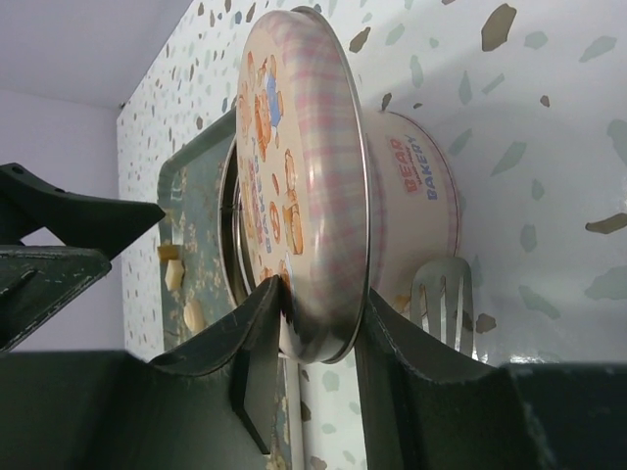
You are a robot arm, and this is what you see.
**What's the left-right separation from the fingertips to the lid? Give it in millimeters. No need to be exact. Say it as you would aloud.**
left: four millimetres

